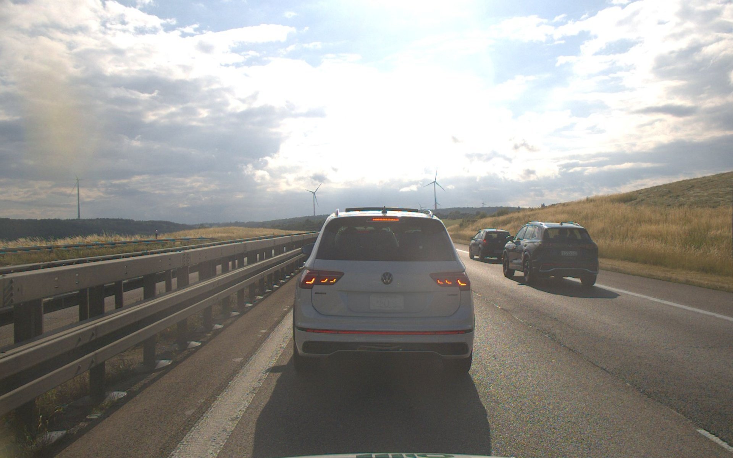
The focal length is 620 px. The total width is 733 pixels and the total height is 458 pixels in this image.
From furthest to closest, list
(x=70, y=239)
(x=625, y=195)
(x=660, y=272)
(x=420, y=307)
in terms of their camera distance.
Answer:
(x=625, y=195) → (x=70, y=239) → (x=660, y=272) → (x=420, y=307)

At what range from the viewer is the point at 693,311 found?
1158 cm

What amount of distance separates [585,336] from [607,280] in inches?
412

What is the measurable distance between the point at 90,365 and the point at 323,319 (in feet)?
6.32

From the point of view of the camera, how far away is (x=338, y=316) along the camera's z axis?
18.3 feet

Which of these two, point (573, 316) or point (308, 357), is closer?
point (308, 357)

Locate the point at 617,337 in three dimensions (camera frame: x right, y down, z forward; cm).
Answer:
(339, 148, 851)

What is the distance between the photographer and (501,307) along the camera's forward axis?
38.5ft

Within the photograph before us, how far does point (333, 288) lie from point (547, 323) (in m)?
5.25

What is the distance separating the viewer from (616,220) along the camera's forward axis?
52677 millimetres

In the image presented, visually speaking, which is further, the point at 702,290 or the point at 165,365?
the point at 702,290

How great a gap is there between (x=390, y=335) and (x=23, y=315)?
288 centimetres

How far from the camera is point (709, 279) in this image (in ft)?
62.0

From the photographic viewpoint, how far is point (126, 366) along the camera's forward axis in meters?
6.94

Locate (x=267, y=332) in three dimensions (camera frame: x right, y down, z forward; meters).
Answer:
(-1.49, 1.44, 8.72)

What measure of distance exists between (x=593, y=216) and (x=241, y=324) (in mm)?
54002

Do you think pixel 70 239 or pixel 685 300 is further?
pixel 70 239

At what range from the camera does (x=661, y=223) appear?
38556 mm

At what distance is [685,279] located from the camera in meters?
18.8

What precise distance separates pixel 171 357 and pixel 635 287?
12.6 metres

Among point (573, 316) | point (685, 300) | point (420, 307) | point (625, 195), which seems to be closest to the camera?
point (420, 307)

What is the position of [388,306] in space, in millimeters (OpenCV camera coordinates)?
(146, 713, 5653)

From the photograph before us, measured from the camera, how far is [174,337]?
356 inches
